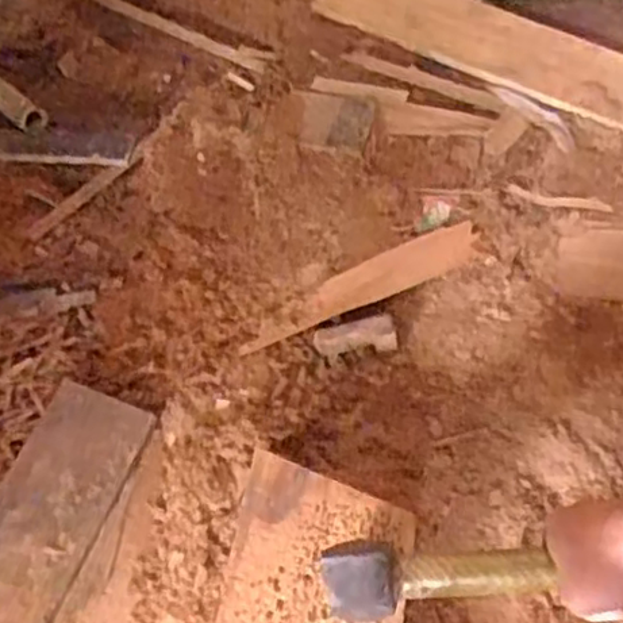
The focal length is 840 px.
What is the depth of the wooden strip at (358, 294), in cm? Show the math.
Edge pixels: (239, 347), (477, 240)
Real size ~ 23.8 cm
Size in pixels = sqrt((477 - 239)**2 + (347 - 240)**2) = 261 px
Distance from the camera = focal length * real size / size in pixels = 840 * 23.8 / 261 = 76.6 cm
